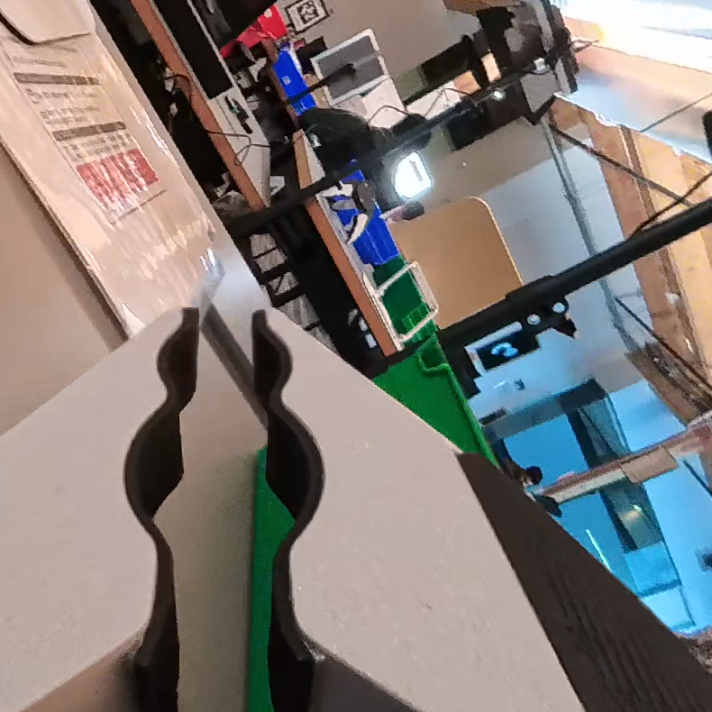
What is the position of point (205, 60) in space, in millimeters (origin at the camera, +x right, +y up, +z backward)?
(-328, 614, -1506)

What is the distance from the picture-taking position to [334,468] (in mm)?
94

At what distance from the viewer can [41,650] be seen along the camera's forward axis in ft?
0.21

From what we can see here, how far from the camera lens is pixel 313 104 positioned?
395.4 cm

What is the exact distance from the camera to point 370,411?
106 mm

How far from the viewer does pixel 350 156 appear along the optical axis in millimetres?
3304

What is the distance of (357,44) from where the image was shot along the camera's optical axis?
3.46 m

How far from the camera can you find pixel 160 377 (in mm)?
109

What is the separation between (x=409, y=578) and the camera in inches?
3.12

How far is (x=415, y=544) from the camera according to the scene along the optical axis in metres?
0.08
